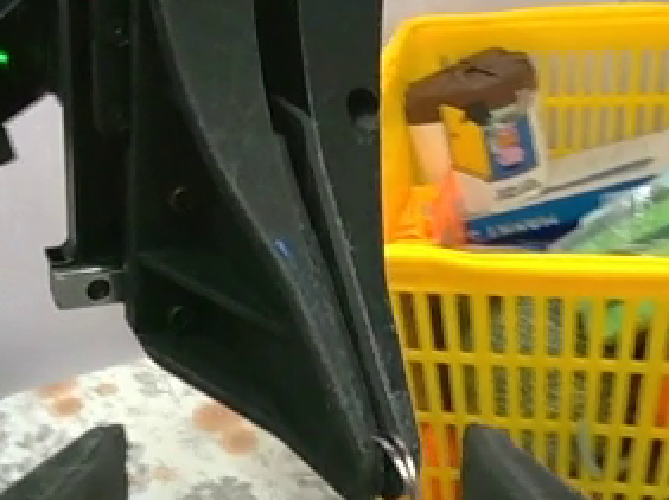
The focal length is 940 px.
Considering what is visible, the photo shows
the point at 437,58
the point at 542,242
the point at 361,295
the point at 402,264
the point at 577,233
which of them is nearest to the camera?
the point at 361,295

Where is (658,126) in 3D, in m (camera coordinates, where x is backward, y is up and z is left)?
(-0.858, 0.109, -0.290)

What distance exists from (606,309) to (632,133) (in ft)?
1.329

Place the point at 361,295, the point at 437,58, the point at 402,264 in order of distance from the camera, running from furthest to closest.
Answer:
1. the point at 437,58
2. the point at 402,264
3. the point at 361,295

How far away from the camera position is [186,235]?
21.4 centimetres

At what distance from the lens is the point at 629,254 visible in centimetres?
49.6

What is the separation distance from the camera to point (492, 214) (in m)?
0.798

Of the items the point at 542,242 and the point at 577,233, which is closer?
the point at 577,233

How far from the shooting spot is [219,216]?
0.212 metres

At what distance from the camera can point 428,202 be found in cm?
75.5

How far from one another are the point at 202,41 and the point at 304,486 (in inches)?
21.54

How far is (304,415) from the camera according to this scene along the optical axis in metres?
0.185

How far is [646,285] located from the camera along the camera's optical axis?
0.460 metres

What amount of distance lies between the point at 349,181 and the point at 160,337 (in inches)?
2.38

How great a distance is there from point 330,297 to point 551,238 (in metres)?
0.633

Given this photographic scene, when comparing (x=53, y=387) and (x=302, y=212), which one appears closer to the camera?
(x=302, y=212)

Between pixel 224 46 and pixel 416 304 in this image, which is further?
pixel 416 304

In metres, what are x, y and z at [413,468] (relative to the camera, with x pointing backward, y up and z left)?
(-0.173, -0.041, -0.015)

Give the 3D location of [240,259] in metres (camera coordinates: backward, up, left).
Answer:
(-0.201, -0.002, 0.020)

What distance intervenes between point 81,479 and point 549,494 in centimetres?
5.7

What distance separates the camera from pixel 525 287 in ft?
1.582

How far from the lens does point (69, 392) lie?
0.826m

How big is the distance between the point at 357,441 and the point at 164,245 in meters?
0.070
